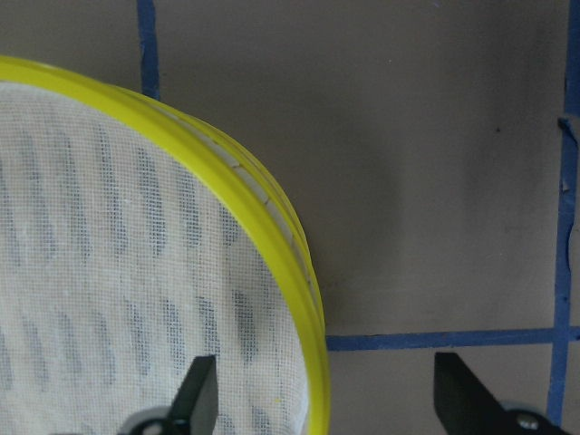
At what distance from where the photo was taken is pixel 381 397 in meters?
0.264

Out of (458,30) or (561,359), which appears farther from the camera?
(561,359)

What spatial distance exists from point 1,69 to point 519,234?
26.1 centimetres

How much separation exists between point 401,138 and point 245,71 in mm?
97

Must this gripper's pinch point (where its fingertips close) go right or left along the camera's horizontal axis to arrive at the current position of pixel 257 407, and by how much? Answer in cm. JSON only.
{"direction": "left", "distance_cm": 2.6}

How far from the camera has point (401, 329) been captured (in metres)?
0.258

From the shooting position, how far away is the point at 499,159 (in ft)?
0.802

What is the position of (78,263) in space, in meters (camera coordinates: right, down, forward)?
(-0.085, 0.019, 0.163)

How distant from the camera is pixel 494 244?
0.825 ft

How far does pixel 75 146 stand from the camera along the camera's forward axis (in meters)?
0.152

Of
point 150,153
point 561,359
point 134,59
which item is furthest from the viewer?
point 561,359

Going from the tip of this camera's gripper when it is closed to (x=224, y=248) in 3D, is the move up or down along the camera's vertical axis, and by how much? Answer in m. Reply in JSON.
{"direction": "up", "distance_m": 0.047}

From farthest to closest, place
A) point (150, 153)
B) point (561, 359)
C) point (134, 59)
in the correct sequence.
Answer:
point (561, 359) > point (134, 59) > point (150, 153)

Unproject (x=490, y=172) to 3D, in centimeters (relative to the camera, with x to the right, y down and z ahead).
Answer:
(11.5, -2.5, 24.6)

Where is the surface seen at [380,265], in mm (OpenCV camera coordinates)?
(51, 30, 252)

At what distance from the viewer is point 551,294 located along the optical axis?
0.842 ft

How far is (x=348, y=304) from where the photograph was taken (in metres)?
0.255

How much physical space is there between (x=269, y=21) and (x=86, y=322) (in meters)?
0.178

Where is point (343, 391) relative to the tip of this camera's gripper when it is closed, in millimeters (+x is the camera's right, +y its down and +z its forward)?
(19, 51, 104)

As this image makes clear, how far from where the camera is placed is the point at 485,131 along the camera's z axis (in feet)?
0.794

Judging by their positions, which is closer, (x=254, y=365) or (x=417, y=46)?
(x=254, y=365)

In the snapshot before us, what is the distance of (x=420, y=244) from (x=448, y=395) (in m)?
0.125

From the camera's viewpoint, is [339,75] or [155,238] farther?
[339,75]

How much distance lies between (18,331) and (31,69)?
0.107 metres

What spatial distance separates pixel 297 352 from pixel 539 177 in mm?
184

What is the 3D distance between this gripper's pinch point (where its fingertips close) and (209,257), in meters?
0.062

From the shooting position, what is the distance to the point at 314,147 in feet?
0.794
